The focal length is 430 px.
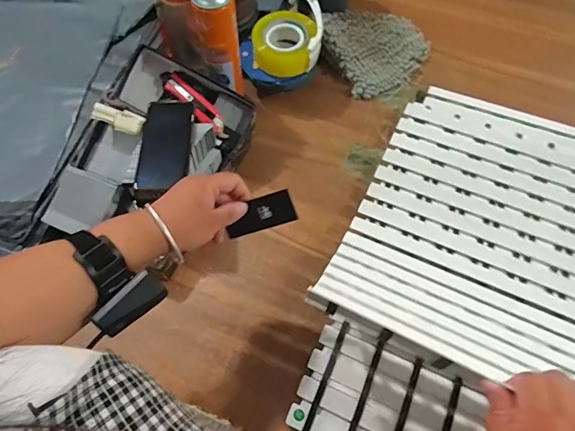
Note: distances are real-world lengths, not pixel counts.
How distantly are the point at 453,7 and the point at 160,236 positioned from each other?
0.856 meters

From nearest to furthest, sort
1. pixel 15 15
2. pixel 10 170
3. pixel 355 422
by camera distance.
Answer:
pixel 355 422, pixel 10 170, pixel 15 15

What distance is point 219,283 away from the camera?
2.240 feet

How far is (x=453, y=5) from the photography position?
96.9 centimetres

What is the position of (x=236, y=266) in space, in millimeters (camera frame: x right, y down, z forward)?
(-83, 83, 700)

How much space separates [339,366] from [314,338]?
0.179 ft

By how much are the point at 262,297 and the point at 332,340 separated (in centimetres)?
12.6

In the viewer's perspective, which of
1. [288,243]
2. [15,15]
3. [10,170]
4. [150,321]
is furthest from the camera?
[15,15]

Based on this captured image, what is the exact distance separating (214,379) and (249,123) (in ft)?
1.396

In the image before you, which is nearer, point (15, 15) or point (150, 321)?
point (150, 321)

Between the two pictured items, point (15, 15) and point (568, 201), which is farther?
point (15, 15)

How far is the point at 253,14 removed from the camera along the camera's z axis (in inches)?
33.63

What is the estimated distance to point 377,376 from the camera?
0.603 metres

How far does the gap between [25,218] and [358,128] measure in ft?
2.017

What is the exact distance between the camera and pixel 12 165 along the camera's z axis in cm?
83.9

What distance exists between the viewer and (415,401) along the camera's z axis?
58.9 cm

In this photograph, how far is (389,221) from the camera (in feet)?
2.356

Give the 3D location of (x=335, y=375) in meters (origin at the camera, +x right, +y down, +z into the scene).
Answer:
(0.065, 0.221, 0.602)

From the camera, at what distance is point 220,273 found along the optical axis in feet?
2.273

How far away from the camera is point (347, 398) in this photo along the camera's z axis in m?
0.591

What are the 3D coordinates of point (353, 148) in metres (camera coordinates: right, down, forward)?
(0.123, -0.126, 0.822)

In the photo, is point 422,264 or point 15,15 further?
point 15,15

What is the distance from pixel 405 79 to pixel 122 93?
0.546 meters
